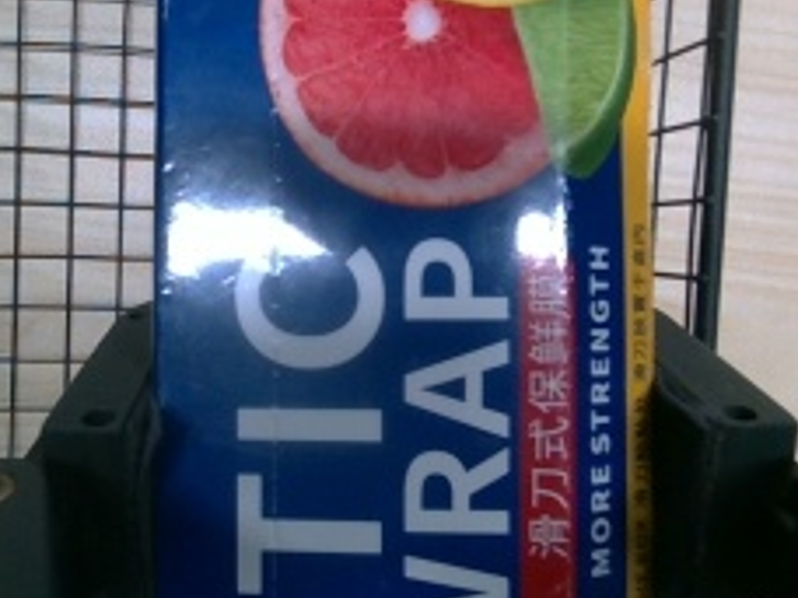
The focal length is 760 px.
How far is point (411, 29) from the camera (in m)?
0.075
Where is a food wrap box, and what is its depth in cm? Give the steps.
Location: (407, 239)
Edges: (159, 300), (649, 300)
Size in the image = 649 − 159 = 490 px
True size ≈ 5.0 cm
Depth = focal length × true size ÷ size in the image = 760 × 5.0 ÷ 490 = 7.8 cm
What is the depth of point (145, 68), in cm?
18.9
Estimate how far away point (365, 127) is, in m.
0.075
